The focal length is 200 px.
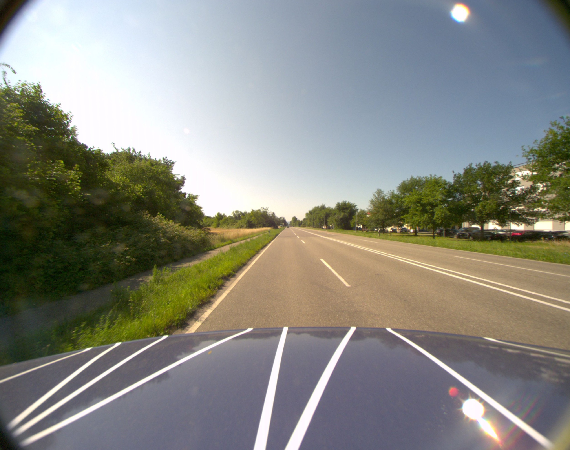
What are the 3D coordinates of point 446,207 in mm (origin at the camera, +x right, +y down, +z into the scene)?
(22913, -2855, 28527)

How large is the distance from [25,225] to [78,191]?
133 inches

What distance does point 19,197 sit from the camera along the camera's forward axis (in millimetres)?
4517

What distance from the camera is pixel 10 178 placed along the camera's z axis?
488 cm

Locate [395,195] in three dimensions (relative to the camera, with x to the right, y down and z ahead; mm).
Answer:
(23663, -6791, 43447)

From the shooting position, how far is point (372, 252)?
37.9 ft

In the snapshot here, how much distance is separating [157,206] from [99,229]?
8.51 metres

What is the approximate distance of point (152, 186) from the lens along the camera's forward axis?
833 inches

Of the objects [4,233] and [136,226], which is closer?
[4,233]

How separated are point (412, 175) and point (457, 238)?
1479cm

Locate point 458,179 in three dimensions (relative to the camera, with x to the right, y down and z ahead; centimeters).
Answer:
(2344, -651, 2716)

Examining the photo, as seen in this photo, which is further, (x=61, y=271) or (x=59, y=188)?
(x=59, y=188)

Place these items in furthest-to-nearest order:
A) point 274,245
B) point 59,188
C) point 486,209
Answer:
1. point 486,209
2. point 274,245
3. point 59,188

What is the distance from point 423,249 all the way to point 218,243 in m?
16.6

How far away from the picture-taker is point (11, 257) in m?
5.32

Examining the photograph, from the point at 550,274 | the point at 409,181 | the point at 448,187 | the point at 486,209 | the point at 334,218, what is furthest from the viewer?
the point at 334,218

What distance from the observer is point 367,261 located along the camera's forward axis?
29.7 feet

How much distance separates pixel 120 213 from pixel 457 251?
850 inches

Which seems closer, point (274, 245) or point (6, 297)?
point (6, 297)

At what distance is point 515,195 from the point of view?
25.7 m

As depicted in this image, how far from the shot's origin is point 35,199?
206 inches

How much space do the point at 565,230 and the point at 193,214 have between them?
196 ft

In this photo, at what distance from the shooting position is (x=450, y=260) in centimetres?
953
